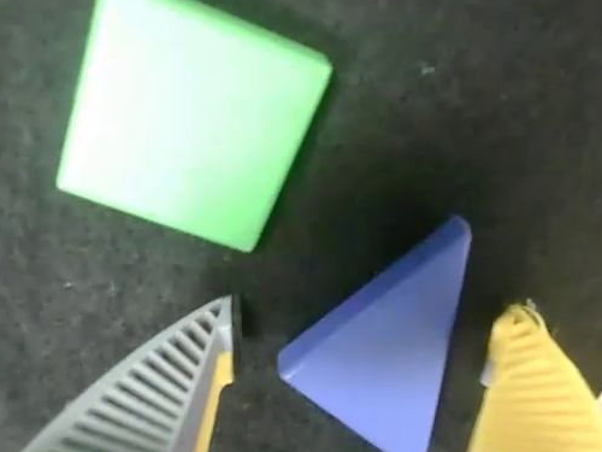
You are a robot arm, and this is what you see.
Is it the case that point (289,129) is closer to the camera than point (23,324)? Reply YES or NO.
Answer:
YES
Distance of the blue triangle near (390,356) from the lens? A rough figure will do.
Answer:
~11 centimeters
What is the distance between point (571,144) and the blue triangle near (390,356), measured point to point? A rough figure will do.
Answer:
~5 centimeters
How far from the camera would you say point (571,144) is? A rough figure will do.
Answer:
~10 centimeters
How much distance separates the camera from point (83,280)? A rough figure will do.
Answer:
~11 centimeters
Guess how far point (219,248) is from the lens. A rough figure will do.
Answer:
~10 centimeters
